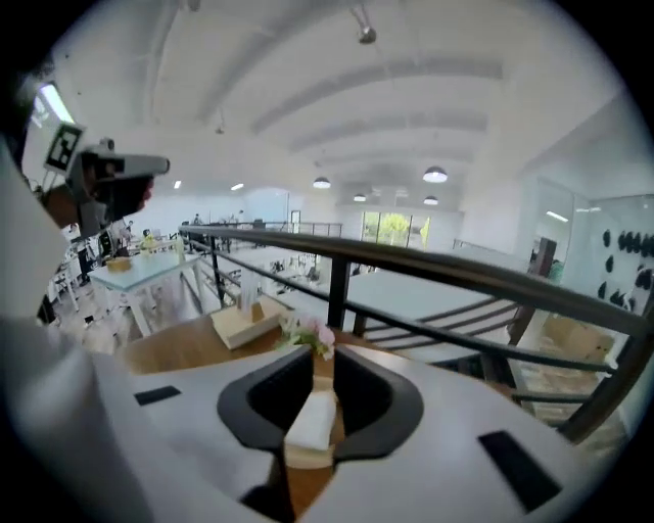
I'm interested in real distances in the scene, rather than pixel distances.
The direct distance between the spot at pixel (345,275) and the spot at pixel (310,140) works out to 4.92 m.
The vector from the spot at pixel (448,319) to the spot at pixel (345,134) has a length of 4.63 m.
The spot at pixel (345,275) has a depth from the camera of 0.54 m.
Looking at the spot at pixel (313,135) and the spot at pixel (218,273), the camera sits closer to the spot at pixel (218,273).
